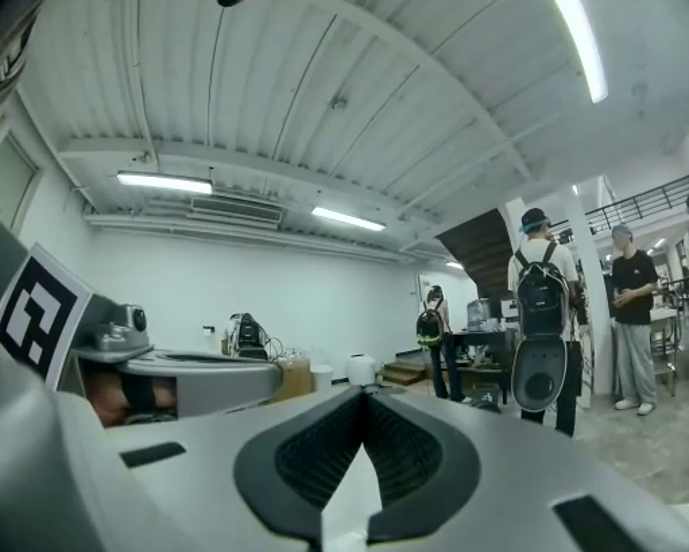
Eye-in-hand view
Range to the point at <286, 350>? Round it. Answer in a sentence.
=> I'd say 3.2m.
the depth at the point at <297, 373>? Round it. Tell me briefly.
=> About 2.5m.
When you look at this picture and think about how far things are from the camera, which would you say is nearer, the point at <181, 216> or the point at <473, 265>? Answer in a sentence.
=> The point at <181, 216> is nearer the lens.
